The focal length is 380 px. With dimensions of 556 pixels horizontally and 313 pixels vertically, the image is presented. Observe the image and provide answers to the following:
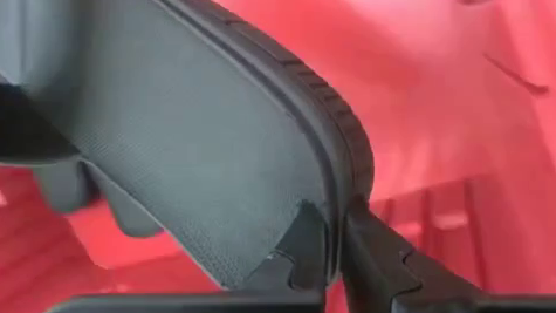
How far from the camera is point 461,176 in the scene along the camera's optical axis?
11.83 inches

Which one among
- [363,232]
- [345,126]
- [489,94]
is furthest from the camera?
[489,94]

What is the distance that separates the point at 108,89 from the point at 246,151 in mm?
76

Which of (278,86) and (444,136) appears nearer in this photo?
(278,86)

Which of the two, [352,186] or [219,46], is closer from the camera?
[352,186]

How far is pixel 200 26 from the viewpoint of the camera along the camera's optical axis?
0.126 m

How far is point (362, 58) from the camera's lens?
29.9 centimetres

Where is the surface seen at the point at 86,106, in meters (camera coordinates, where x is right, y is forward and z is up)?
(-0.087, 0.177, 0.023)

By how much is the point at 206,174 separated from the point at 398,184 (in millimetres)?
222

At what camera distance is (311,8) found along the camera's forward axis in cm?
30.2

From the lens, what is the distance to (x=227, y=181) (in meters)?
0.139

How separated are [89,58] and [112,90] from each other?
0.062 feet

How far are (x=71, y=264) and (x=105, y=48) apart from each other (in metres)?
0.430

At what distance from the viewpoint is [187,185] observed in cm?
15.1

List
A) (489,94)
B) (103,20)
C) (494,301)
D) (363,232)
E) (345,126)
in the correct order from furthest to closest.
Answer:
(489,94) > (103,20) > (345,126) > (363,232) > (494,301)

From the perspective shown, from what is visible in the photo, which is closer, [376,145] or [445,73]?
[445,73]

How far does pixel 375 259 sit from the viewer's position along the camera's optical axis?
0.070 meters

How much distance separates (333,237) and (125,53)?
4.61 inches

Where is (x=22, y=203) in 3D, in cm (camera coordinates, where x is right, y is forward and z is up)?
(-30.8, 47.4, -5.6)

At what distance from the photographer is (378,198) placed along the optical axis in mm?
334

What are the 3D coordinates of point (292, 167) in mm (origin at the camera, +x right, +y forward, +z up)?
(4, 118, -3)

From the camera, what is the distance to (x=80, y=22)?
6.53 inches
